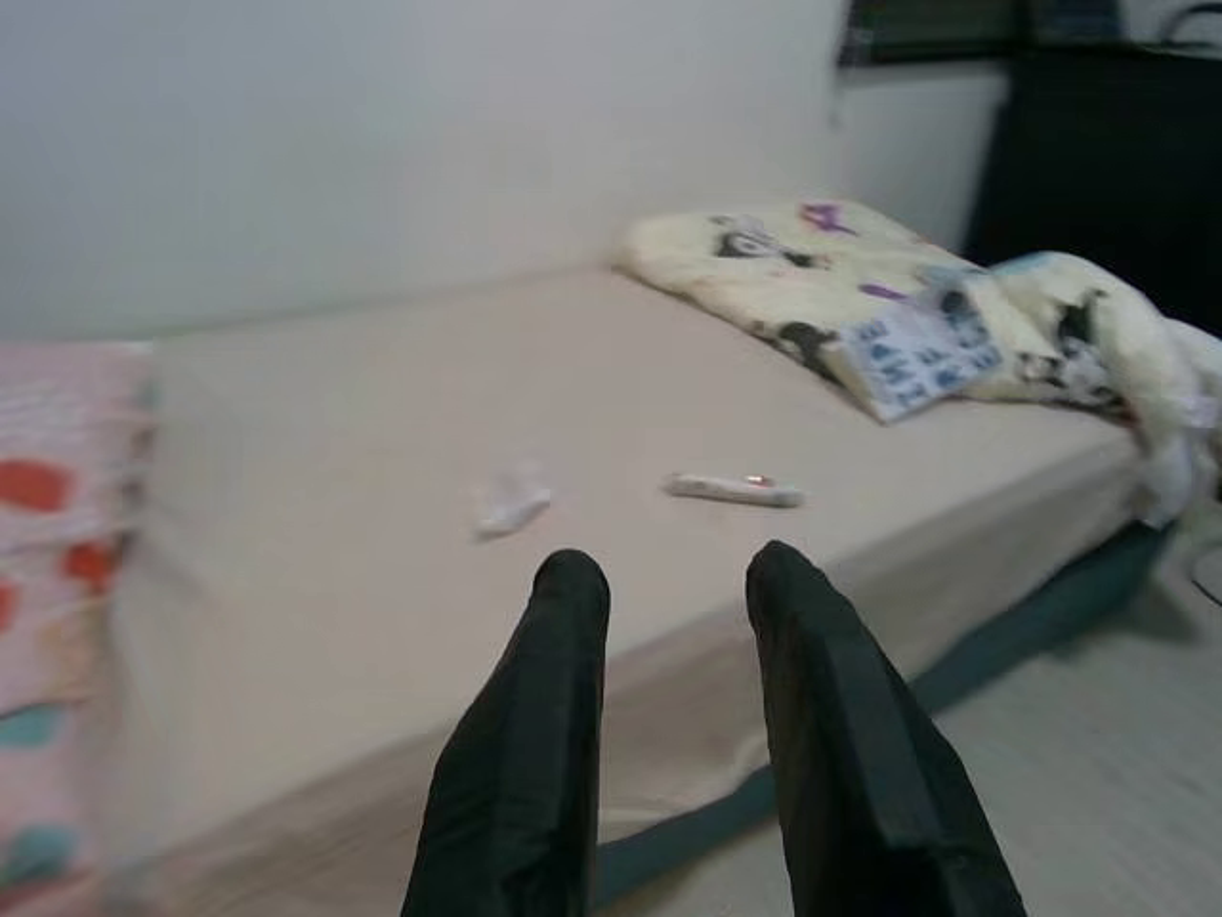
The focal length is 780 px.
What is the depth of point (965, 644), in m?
1.05
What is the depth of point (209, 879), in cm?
59.0
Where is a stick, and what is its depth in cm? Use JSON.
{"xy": [736, 490], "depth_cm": 88.4}
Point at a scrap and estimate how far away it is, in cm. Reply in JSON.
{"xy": [512, 501], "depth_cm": 85.7}
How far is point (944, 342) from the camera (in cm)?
107.1
